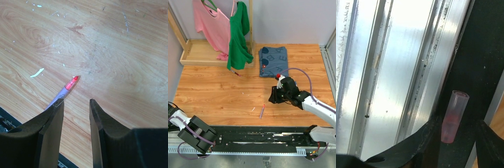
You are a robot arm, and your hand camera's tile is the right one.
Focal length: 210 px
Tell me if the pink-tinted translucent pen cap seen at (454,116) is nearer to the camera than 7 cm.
No
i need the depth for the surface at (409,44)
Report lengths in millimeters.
132 mm
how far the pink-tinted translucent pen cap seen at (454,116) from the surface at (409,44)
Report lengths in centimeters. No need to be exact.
6 cm
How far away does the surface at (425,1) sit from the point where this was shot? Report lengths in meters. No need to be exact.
0.12 m
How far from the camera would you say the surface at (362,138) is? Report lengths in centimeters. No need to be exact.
15 cm
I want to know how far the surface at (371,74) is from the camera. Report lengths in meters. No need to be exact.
0.14 m
